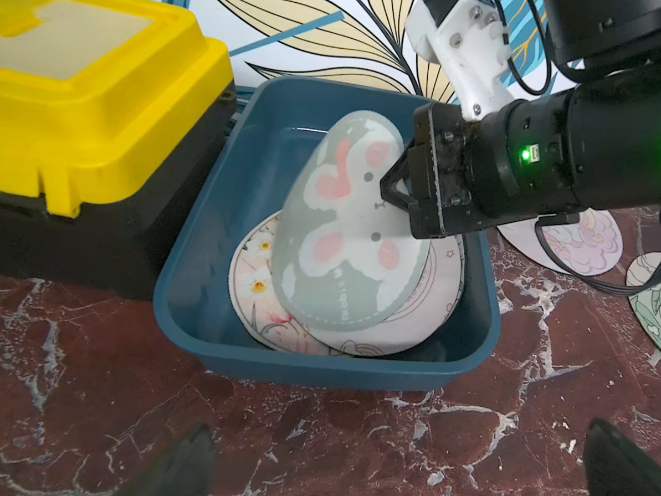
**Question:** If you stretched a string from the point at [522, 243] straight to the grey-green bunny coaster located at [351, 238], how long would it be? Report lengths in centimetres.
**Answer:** 23.6 centimetres.

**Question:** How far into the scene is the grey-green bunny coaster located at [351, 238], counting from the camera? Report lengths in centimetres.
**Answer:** 30.3 centimetres.

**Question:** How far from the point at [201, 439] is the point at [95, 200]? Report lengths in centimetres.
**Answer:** 18.4 centimetres.

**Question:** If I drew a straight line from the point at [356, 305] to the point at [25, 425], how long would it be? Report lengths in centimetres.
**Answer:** 23.2 centimetres.

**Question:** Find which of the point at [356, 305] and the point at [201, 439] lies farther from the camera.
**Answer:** The point at [356, 305].

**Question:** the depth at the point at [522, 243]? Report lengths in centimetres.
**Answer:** 40.9 centimetres.

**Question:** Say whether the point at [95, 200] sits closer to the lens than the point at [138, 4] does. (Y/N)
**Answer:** Y.

